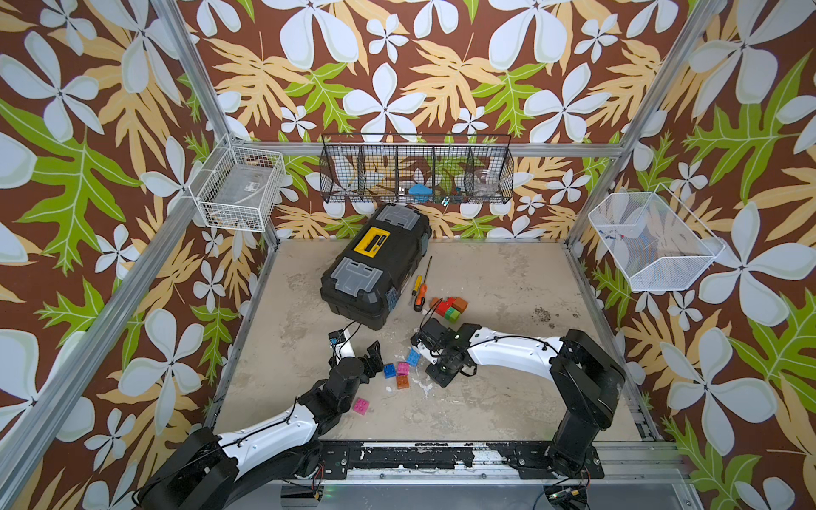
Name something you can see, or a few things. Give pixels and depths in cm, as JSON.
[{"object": "black mounting rail base", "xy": [340, 460], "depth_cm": 75.5}, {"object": "orange handled screwdriver", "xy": [421, 293], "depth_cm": 106.0}, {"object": "yellow handled screwdriver", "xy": [418, 281], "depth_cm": 109.2}]
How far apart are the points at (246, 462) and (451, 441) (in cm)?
50.5
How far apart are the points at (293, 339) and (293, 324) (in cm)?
5.6
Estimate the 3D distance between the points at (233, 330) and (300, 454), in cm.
53.7
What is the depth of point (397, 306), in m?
1.039
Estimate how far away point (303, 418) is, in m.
0.590
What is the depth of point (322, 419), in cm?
61.3
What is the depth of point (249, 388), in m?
0.876
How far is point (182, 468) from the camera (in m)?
0.432
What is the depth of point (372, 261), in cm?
93.2
